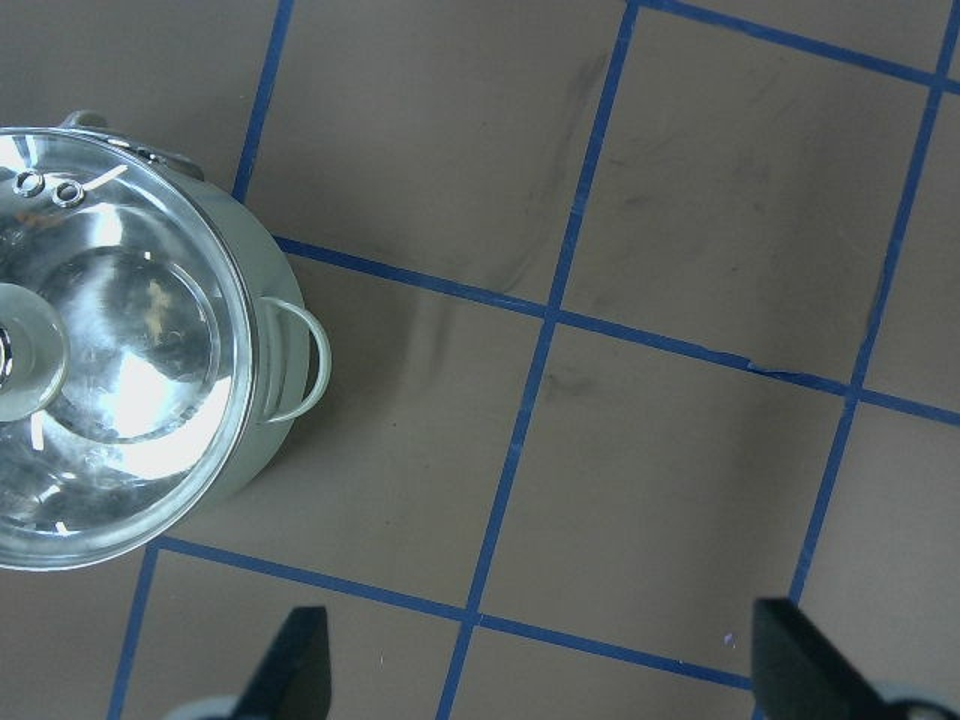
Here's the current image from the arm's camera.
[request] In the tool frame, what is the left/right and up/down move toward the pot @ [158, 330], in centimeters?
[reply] left: 20.8 centimeters; up: 5.2 centimeters
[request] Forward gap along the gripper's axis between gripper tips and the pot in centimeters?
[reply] 26.2 centimeters
